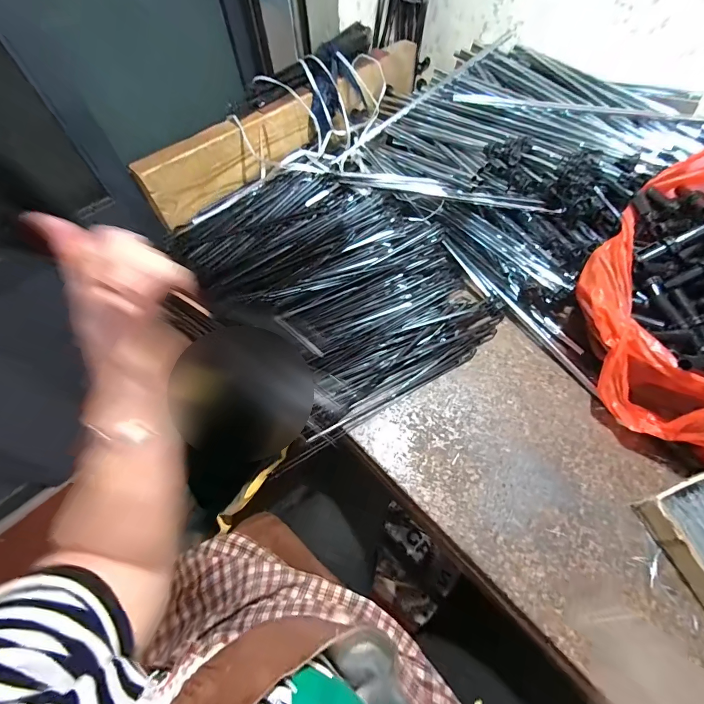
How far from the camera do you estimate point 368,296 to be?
0.48 meters

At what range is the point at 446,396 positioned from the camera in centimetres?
44.7

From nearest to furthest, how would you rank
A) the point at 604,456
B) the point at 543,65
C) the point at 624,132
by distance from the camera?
the point at 604,456
the point at 624,132
the point at 543,65

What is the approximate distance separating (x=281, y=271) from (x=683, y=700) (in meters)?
0.49

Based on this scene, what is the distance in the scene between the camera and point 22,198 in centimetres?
59.8

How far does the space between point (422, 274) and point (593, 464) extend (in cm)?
30.2

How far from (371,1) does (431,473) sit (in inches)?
31.87

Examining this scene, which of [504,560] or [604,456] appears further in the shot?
[604,456]

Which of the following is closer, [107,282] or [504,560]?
[107,282]

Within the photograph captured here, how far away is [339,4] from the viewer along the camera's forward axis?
1.974 feet

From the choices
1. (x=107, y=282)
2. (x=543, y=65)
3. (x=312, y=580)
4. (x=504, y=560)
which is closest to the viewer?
(x=107, y=282)

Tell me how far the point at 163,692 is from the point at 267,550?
0.32 meters

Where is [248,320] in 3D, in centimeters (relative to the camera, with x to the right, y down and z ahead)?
(-13.1, -4.0, 44.8)

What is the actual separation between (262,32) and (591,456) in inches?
39.82

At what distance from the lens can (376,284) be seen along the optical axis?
48.0 centimetres

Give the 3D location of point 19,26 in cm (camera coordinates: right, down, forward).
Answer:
(-51.5, -50.4, 55.1)

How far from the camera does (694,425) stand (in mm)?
349

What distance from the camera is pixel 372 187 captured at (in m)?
0.53

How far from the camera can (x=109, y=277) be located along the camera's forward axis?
0.21 metres

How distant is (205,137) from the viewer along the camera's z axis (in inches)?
21.14

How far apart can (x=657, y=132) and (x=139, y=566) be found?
0.83 meters

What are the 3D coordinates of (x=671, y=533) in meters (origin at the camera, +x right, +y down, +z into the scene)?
(0.302, 0.172, 0.336)

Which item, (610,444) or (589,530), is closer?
(589,530)
